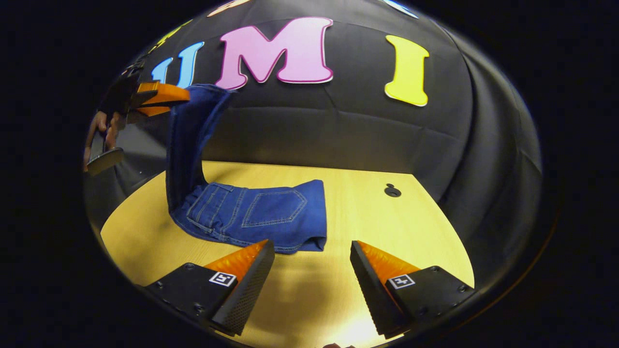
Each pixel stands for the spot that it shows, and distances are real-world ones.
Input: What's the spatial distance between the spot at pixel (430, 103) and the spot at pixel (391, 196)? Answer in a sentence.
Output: The distance from the spot at pixel (430, 103) to the spot at pixel (391, 196) is 373 mm.
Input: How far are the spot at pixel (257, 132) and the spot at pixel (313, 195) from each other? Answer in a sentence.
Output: The Euclidean distance from the spot at pixel (257, 132) to the spot at pixel (313, 195) measures 335 mm.
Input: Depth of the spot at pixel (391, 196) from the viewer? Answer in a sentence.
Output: In camera coordinates, the spot at pixel (391, 196) has a depth of 405 mm.
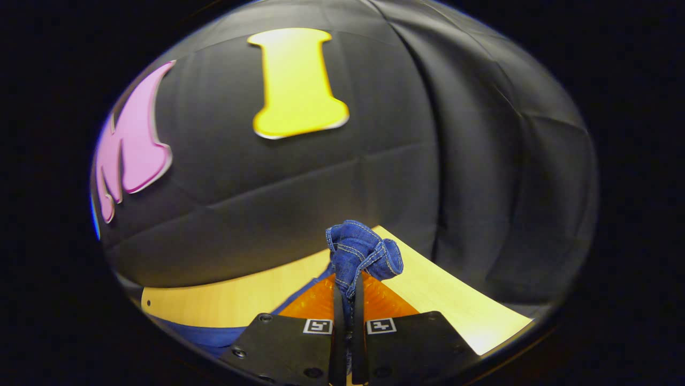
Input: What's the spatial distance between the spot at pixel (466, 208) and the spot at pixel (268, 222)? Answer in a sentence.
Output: The distance from the spot at pixel (466, 208) to the spot at pixel (268, 222) is 567 mm.
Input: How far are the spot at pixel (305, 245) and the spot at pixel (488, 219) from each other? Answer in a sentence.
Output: The Euclidean distance from the spot at pixel (305, 245) to the spot at pixel (488, 219) measures 556 mm.
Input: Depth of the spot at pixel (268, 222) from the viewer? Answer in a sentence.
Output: In camera coordinates, the spot at pixel (268, 222) has a depth of 335 mm.
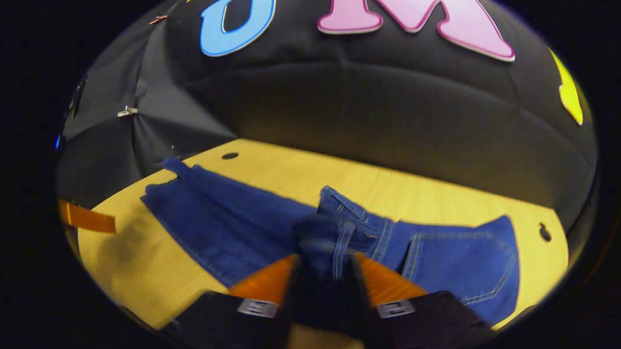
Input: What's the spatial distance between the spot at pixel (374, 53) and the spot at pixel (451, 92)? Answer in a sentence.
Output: The distance from the spot at pixel (374, 53) to the spot at pixel (451, 92) is 163 mm.
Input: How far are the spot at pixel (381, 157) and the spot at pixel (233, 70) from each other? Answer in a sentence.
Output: The Euclidean distance from the spot at pixel (381, 157) to the spot at pixel (233, 70) measures 516 mm.
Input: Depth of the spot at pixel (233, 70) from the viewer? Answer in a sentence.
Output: In camera coordinates, the spot at pixel (233, 70) has a depth of 439 mm.
